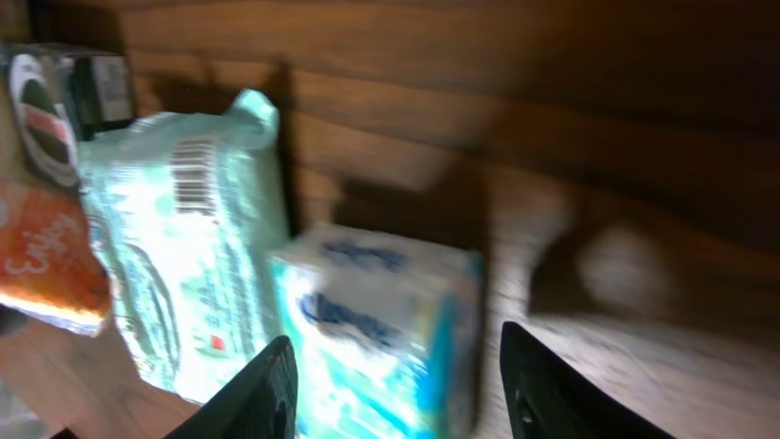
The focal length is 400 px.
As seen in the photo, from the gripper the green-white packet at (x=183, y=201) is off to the left.
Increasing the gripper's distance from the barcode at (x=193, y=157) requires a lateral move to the right.
